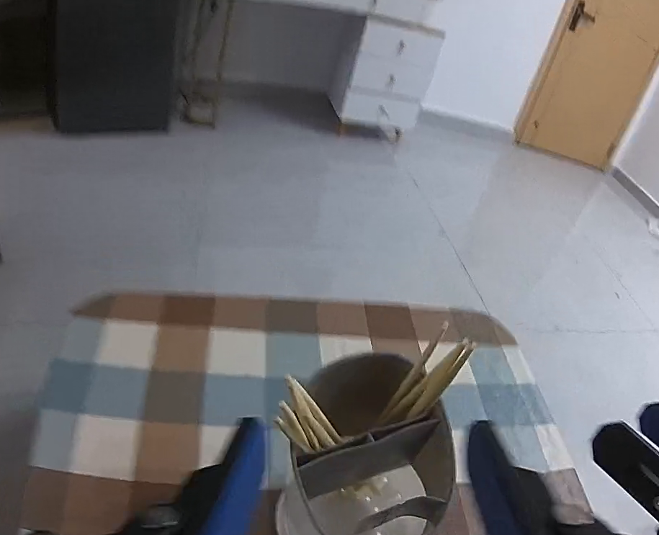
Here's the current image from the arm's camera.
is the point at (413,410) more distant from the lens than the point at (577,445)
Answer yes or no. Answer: no
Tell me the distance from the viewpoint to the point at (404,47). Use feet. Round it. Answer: 5
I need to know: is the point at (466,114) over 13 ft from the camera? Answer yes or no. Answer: no
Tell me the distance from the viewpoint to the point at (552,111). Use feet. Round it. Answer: 8
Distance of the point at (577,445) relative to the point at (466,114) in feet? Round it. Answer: 7
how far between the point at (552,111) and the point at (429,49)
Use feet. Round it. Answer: 4
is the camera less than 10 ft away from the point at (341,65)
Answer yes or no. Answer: yes
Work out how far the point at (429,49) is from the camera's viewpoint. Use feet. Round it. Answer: 5
